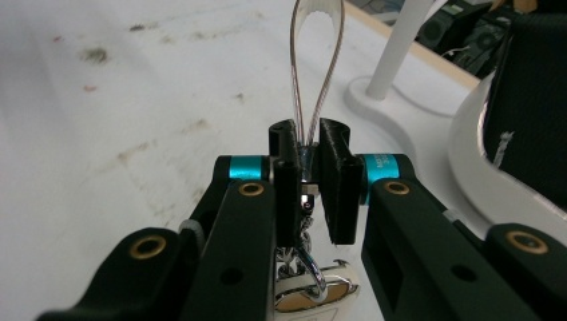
Relative to the camera, the spot at pixel <334, 238> sits at a depth of ninety-six millimetres.
Subtracting the depth of the spot at pixel <107, 121> from that of the spot at pixel <123, 75> gives thirty-nine millimetres.
Looking through the camera, the spot at pixel <409, 186> is about seventy-six millimetres away.
